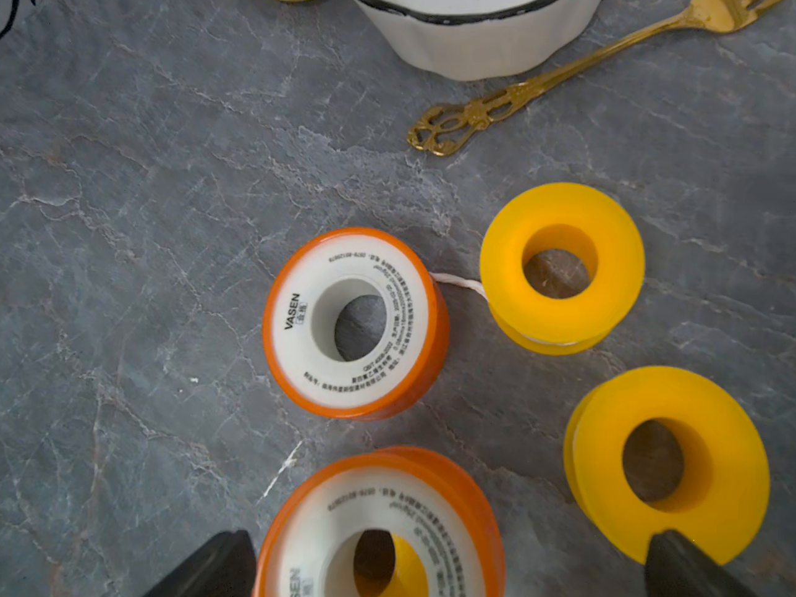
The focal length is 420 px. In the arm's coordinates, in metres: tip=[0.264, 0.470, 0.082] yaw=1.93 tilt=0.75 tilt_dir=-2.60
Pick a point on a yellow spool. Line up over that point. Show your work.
Yellow spool: at (561, 217)
Spot straight below the gripper: (462, 534)
Error right in the picture ≈ 0.035 m
Error up in the picture ≈ 0.098 m
Picture right, in the arm's axes = (cos(yaw), sin(yaw)) = (cos(1.93), sin(1.93)) = (-0.352, 0.936)
Picture up, in the arm's axes = (-sin(yaw), cos(yaw)) = (-0.936, -0.352)
Move = error right × picture right + error up × picture up = 0.035 × (-0.352, 0.936) + 0.098 × (-0.936, -0.352) = (-0.104, -0.002) m
New position = tip + move = (0.264, 0.470) + (-0.104, -0.002) = (0.160, 0.468) m
Length of the move = √((-0.104)² + (-0.002)²) = 0.104 m
Lined up before the move (within 0.02 m)? 0.104 ≥ 0.02, so no
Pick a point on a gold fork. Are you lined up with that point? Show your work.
Gold fork: at (730, 1)
Spot straight below the gripper: (462, 534)
Error right in the picture ≈ 0.117 m
Error up in the picture ≈ 0.200 m
Picture right, in the arm's axes = (cos(yaw), sin(yaw)) = (cos(1.93), sin(1.93)) = (-0.352, 0.936)
Picture up, in the arm's axes = (-sin(yaw), cos(yaw)) = (-0.936, -0.352)
Move = error right × picture right + error up × picture up = 0.117 × (-0.352, 0.936) + 0.200 × (-0.936, -0.352) = (-0.228, 0.039) m
New position = tip + move = (0.264, 0.470) + (-0.228, 0.039) = (0.036, 0.509) m
Length of the move = √((-0.228)² + 0.039²) = 0.231 m
Lined up (within 0.02 m)? 0.231 ≥ 0.02, so no
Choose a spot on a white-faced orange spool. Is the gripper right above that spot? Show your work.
White-faced orange spool: at (351, 264)
Spot straight below the gripper: (462, 534)
Error right in the picture ≈ -0.047 m
Error up in the picture ≈ 0.085 m
Picture right, in the arm's axes = (cos(yaw), sin(yaw)) = (cos(1.93), sin(1.93)) = (-0.352, 0.936)
Picture up, in the arm's axes = (-sin(yaw), cos(yaw)) = (-0.936, -0.352)
Move = error right × picture right + error up × picture up = -0.047 × (-0.352, 0.936) + 0.085 × (-0.936, -0.352) = (-0.063, -0.074) m
New position = tip + move = (0.264, 0.470) + (-0.063, -0.074) = (0.201, 0.396) m
Length of the move = √((-0.063)² + (-0.074)²) = 0.097 m
Lined up (within 0.02 m)? 0.097 ≥ 0.02, so no
